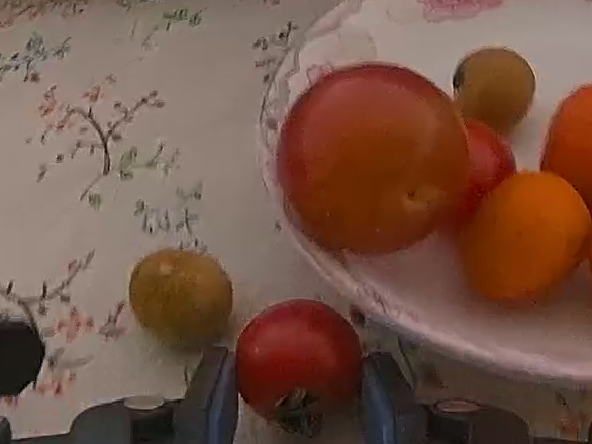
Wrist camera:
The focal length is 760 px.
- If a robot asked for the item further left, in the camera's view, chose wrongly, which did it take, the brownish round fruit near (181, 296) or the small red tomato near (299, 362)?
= the small red tomato
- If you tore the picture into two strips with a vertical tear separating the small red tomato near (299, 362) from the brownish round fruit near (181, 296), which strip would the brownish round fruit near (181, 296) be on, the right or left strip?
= left
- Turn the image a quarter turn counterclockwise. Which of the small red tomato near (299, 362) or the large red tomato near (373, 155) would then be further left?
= the large red tomato
